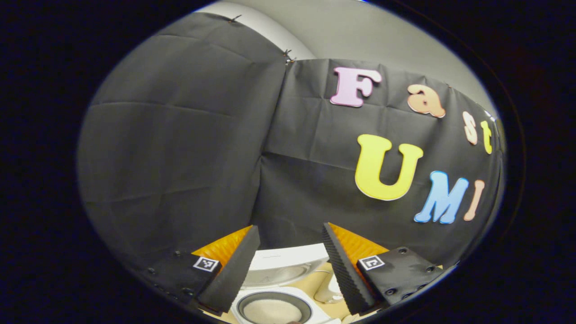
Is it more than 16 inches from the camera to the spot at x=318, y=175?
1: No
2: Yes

2

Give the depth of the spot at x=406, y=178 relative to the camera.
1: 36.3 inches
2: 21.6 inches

2

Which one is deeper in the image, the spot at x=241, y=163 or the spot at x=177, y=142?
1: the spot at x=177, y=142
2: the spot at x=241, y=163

2

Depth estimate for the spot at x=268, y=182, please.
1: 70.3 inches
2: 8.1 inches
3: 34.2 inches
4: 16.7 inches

3

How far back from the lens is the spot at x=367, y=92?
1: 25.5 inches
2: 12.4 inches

1

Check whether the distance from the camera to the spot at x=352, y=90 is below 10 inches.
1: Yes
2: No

2

